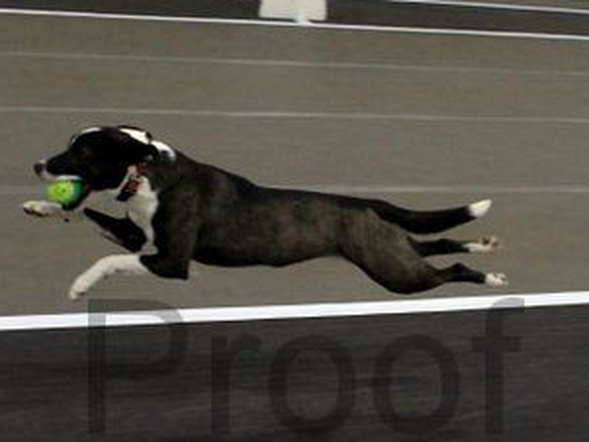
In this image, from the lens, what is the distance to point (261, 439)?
296 centimetres

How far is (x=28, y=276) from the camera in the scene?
3.85m

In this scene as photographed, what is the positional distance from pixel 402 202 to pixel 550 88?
9.59 ft

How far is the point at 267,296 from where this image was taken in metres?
3.86

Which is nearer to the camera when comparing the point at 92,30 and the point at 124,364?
the point at 124,364

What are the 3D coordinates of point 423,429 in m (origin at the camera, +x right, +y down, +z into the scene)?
(0.35, 0.57, 3.11)

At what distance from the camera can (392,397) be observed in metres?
3.25

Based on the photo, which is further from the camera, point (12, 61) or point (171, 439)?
point (12, 61)

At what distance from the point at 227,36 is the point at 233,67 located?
92 centimetres

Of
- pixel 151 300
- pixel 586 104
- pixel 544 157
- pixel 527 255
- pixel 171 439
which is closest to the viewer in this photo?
pixel 171 439

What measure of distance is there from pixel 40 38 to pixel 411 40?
276cm

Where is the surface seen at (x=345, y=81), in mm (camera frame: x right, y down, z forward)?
(309, -848, 6987)

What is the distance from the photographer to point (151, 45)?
24.0 feet

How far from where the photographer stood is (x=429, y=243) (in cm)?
352

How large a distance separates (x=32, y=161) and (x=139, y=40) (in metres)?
2.59

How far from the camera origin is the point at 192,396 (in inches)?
123

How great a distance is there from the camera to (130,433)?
2.92 metres

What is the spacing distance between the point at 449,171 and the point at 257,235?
242 cm

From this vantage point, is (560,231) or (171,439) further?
(560,231)

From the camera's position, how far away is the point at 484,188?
5243mm

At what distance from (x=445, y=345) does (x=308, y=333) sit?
0.43 m

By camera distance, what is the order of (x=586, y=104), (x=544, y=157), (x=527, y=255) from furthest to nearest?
(x=586, y=104) → (x=544, y=157) → (x=527, y=255)

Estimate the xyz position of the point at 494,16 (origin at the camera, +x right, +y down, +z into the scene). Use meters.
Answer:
(1.71, -1.75, 9.86)
